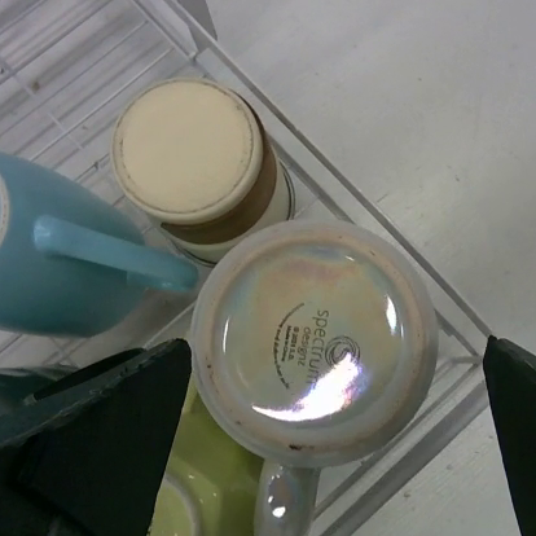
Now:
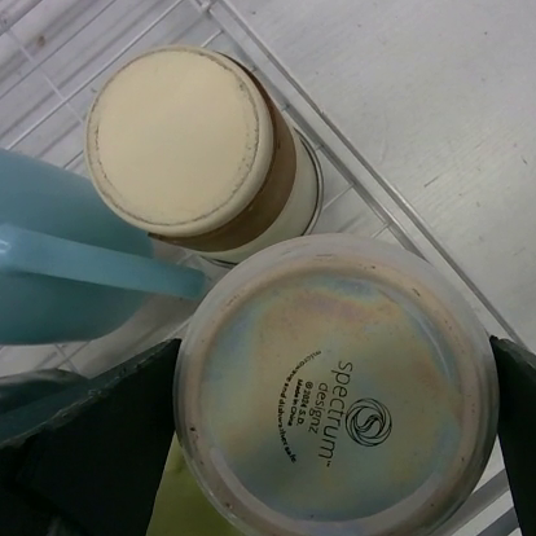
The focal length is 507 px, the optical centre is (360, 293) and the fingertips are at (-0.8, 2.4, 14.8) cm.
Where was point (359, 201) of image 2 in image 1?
[324, 209]
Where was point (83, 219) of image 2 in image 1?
[97, 220]
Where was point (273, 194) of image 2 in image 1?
[261, 192]
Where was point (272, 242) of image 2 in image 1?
[262, 227]
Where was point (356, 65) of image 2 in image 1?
[316, 104]
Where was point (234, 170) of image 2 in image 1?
[234, 169]
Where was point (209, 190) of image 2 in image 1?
[213, 186]
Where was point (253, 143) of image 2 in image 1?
[248, 148]
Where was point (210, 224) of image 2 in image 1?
[215, 212]
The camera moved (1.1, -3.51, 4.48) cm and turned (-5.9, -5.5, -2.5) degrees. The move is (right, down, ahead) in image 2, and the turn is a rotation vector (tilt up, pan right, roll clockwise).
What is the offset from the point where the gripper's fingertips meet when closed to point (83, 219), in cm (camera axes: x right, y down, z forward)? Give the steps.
In image 1: (97, 220)
Lens distortion: small
With the camera's turn undone = (97, 220) rotated by (5.9, 5.5, 2.5) degrees = (156, 160)
Disparity in x = 156 − 83 = 73 px
Pixels from centre = 156 − 360 = -204 px
Depth = (focal length × move right − pixels from centre × move ahead) ÷ disparity = (507 × 1.1 − (-204) × 4.48) ÷ 73 = (557.7 − (-913.92)) ÷ 73 = 1471.62 ÷ 73 = 20.2 cm
Right of the camera = (x − centre x) × depth ÷ focal length = (83 − 360) × 20.2 ÷ 507 = -11.0 cm
Down from the camera = (y − centre y) × depth ÷ focal length = (219 − 293) × 20.2 ÷ 507 = -2.9 cm
Offset = (right, down, depth) − fingertips = (-11.0, -2.9, 20.2) − (-0.8, 2.4, 14.8) = (-10.2, -5.3, 5.4) cm
Between the fingers? no
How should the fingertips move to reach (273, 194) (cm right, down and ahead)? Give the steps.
In image 1: (261, 192)
Lens distortion: small
With the camera's turn undone = (261, 192) rotated by (5.9, 5.5, 2.5) degrees = (315, 135)
Disparity in y = 135 − 194 = -59 px
Pixels from centre = 135 − 293 = -158 px
Depth = (focal length × move down − pixels from centre × move ahead) ÷ disparity = (507 × (-3.51) − (-158) × 4.48) ÷ (-59) = (-1779.57 − (-707.84)) ÷ (-59) = -1071.73 ÷ (-59) = 18.2 cm
Right of the camera = (x − centre x) × depth ÷ focal length = (273 − 360) × 18.2 ÷ 507 = -3.1 cm
Down from the camera = (y − centre y) × depth ÷ focal length = (194 − 293) × 18.2 ÷ 507 = -3.6 cm
Offset = (right, down, depth) − fingertips = (-3.1, -3.6, 18.2) − (-0.8, 2.4, 14.8) = (-2.3, -6.0, 3.4) cm
Between the fingers? no
